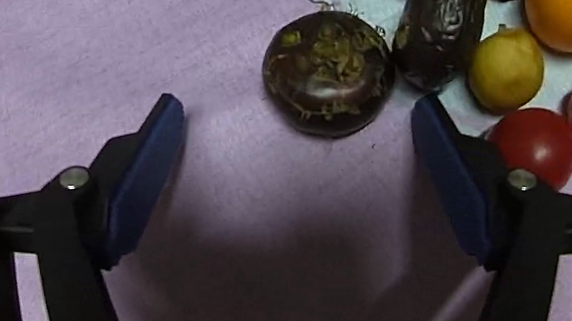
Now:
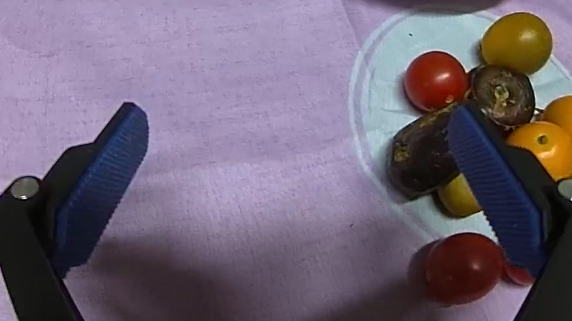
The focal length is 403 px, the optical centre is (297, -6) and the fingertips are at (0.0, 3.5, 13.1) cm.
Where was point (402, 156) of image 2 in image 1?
[407, 41]
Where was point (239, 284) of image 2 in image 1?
[259, 253]
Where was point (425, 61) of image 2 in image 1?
out of view
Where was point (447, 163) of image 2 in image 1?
[466, 36]
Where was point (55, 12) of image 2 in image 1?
out of view
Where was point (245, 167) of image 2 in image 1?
[224, 116]
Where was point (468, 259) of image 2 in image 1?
[531, 145]
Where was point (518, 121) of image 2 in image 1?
out of view
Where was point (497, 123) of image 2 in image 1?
out of view
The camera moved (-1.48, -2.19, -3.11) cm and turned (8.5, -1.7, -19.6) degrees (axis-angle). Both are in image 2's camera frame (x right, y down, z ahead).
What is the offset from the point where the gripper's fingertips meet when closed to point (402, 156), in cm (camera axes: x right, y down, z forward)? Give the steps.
In image 1: (407, 41)
Lens distortion: too large to triangulate
Depth ≈ 14.0 cm
Right of the camera ≈ 4.0 cm
Down from the camera ≈ 6.1 cm
From the fingertips = (right, down, depth) - fingertips = (4.0, 6.1, 14.0) - (0.0, 3.5, 13.1) = (4.0, 2.6, 0.9) cm
Is that point where the fingertips would close? no
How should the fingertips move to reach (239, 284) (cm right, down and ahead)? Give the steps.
In image 1: (259, 253)
Lens distortion: too large to triangulate
Depth ≈ 11.8 cm
Right of the camera ≈ -2.1 cm
Down from the camera ≈ 10.6 cm
From the fingertips = (right, down, depth) - fingertips = (-2.1, 10.6, 11.8) - (0.0, 3.5, 13.1) = (-2.1, 7.1, -1.3) cm
Is that point where the fingertips would close? no
